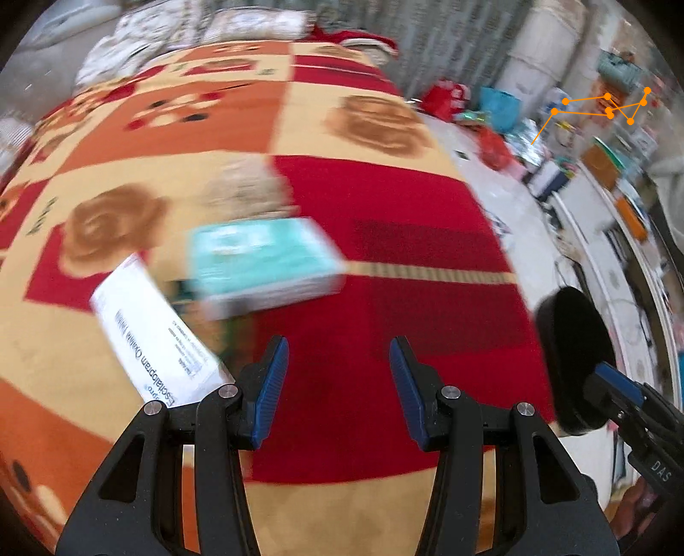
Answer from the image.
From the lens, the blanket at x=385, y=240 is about twenty centimetres away.
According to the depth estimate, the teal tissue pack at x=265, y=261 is thirteen centimetres from the camera.
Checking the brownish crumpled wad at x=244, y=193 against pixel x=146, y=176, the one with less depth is the brownish crumpled wad at x=244, y=193.
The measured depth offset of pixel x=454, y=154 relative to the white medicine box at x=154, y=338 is one hundred twenty-five centimetres.
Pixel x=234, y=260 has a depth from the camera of twelve centimetres.
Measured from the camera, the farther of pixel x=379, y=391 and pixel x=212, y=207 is pixel x=212, y=207.
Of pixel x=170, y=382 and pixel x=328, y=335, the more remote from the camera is pixel x=328, y=335.
